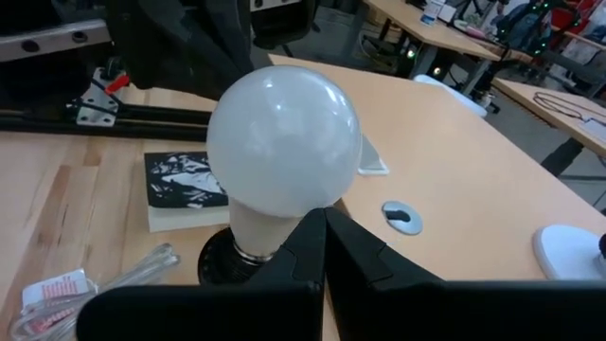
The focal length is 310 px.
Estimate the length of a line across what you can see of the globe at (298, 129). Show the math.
Real span: about 6.1 cm
Edge pixels: (226, 191), (343, 92)
Span in the image = sqrt((343 - 226)^2 + (191 - 92)^2) = 153 px
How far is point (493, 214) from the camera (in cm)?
62.9
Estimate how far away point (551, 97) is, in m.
1.45
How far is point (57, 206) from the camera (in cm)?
37.3
